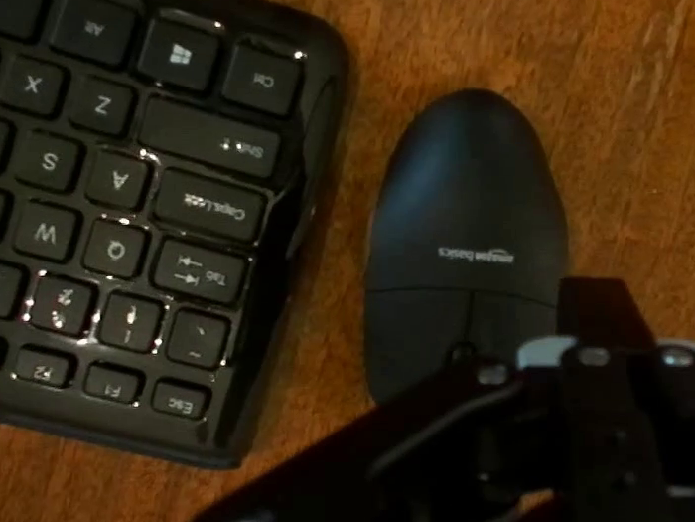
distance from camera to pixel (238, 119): 217mm
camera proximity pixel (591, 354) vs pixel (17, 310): Pixel (591, 354)
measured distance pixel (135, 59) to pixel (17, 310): 77mm
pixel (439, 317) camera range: 208mm
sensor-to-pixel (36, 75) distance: 215mm
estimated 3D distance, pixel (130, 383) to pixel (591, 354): 140mm
